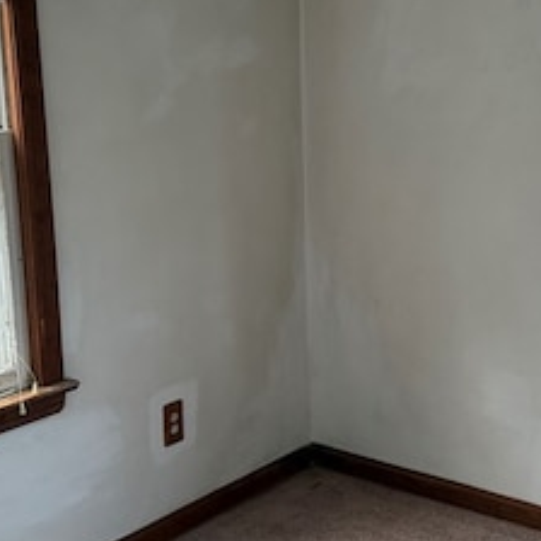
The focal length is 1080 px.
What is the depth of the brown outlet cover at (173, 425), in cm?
325.7
